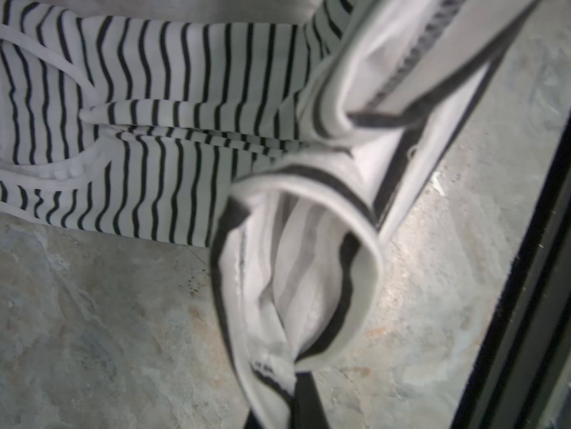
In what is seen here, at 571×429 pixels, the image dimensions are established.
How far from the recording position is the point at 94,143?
0.782ft

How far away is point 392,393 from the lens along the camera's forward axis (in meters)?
0.24

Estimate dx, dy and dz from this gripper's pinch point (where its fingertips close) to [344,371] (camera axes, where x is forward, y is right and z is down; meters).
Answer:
(0.150, 0.062, 0.097)

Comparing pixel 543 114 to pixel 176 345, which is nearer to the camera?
pixel 543 114

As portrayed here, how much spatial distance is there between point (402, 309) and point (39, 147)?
1.295ft

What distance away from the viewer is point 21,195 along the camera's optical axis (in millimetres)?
251

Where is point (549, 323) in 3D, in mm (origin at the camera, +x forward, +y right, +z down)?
(220, 241, 93)

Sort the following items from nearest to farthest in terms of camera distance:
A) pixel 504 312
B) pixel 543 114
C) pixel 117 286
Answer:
pixel 543 114
pixel 504 312
pixel 117 286

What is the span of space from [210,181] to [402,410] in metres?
0.29

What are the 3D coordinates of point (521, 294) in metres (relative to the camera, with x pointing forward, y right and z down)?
(0.220, 0.215, 0.068)

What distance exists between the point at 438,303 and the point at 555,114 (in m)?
0.18

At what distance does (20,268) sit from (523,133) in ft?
1.69

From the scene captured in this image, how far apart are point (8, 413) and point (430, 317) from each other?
50.3 cm

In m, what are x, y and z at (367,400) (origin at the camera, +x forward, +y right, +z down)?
(0.244, 0.085, 0.179)

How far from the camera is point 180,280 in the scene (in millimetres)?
247

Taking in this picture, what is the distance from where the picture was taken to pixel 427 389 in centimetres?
23.8

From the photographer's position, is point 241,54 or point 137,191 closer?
point 241,54

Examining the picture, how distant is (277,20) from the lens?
0.21 meters

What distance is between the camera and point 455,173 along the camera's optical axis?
215 millimetres

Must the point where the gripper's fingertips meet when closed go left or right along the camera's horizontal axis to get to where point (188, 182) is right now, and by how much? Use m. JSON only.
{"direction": "left", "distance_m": 0.094}

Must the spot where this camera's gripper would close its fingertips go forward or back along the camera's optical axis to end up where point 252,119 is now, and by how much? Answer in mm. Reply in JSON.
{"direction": "forward", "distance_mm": 127}

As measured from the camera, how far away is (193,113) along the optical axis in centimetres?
22.5

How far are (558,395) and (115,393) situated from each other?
0.46m

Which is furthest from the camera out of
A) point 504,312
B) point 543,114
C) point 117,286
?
point 117,286

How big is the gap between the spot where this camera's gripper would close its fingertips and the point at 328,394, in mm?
202

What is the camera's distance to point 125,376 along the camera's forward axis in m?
0.27
